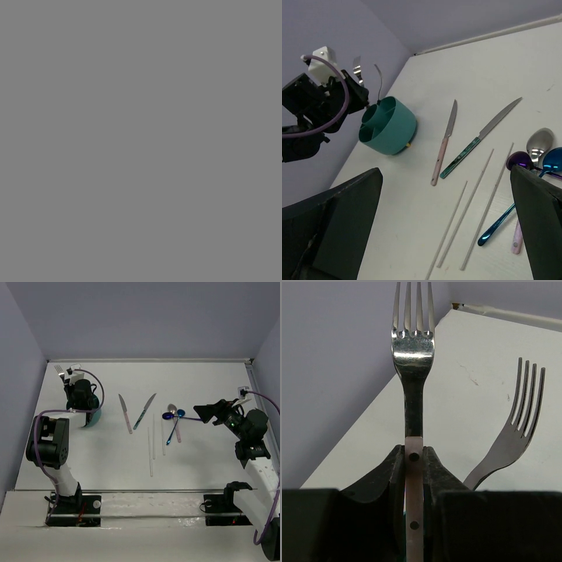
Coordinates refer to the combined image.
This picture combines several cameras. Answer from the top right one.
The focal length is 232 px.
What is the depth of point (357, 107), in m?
0.545
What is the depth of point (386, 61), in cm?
88.7
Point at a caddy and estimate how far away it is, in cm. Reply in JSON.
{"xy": [387, 125], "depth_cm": 55.8}
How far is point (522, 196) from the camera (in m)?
0.125
